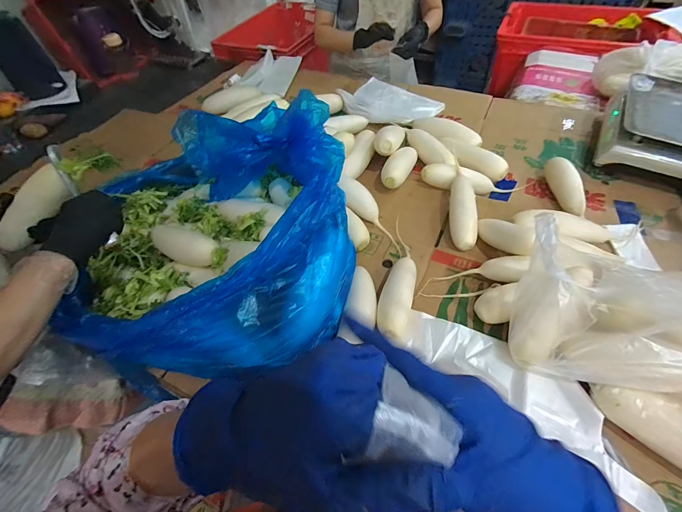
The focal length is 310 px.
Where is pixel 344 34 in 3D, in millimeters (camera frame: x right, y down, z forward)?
(14, -890, 1260)

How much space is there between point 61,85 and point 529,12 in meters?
1.977

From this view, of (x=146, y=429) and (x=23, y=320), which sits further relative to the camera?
(x=23, y=320)

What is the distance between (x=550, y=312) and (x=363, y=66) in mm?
1258

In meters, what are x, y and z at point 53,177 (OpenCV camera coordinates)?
(-0.482, -0.131, 0.526)

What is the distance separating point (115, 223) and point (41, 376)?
0.282m

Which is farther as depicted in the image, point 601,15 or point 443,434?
point 601,15

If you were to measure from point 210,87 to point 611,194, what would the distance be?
135.5 centimetres

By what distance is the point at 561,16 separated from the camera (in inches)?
55.47

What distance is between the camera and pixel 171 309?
1.466 ft

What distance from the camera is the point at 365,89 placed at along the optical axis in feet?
3.757

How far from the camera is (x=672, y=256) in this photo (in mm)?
648

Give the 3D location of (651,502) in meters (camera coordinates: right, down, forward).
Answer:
(0.386, 0.307, 0.390)

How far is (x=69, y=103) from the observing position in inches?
45.71

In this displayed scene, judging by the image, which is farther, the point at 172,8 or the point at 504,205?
the point at 172,8

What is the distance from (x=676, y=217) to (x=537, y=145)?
35.3 centimetres

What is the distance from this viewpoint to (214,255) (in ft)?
1.843

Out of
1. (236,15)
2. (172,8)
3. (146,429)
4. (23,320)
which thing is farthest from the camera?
(236,15)

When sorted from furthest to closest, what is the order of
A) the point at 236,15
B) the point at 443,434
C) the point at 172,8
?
the point at 236,15 → the point at 172,8 → the point at 443,434

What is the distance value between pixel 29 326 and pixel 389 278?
0.536 meters

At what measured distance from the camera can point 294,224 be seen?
1.566 feet

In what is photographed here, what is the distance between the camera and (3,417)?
52.3cm

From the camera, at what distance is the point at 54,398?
564 mm
